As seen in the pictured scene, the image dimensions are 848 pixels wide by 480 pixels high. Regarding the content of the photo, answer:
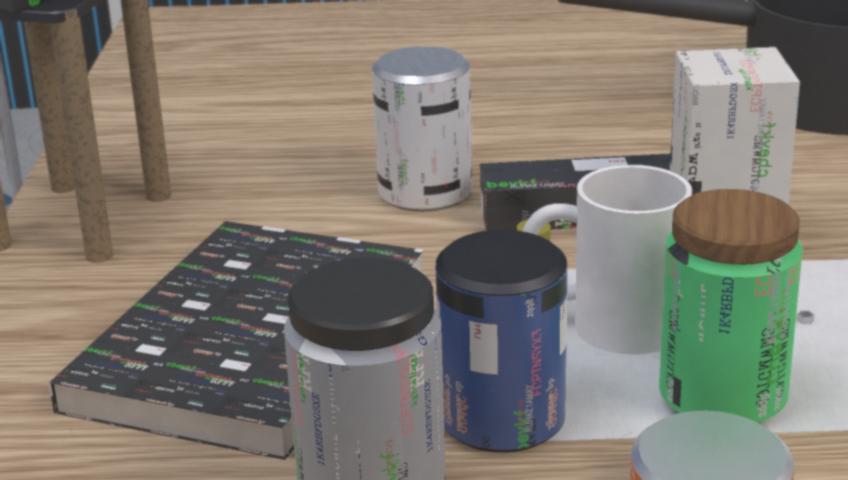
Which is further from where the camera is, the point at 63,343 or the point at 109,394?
the point at 63,343

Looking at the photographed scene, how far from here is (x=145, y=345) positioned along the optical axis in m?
0.92

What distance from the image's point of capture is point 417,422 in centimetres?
74.3

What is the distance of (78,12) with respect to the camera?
3.256 feet

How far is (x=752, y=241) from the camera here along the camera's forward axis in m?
0.80

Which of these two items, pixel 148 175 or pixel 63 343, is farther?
pixel 148 175

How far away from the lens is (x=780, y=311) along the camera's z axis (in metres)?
0.82

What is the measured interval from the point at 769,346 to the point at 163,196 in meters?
0.53

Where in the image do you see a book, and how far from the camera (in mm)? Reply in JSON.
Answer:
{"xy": [209, 343], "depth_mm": 918}

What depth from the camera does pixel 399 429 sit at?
737mm

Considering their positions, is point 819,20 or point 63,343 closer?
point 63,343

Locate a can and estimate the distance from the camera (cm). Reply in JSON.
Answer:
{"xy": [503, 339], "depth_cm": 80.4}

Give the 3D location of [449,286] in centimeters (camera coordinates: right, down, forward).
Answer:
(1.4, 2.5, 80.6)

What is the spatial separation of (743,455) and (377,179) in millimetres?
454

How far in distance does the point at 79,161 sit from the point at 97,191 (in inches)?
1.05

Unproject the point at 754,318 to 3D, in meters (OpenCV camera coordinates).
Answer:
(0.184, 0.044, 0.818)

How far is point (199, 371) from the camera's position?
0.89m

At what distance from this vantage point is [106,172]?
121.3 cm

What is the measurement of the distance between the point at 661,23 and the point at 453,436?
30.11 inches
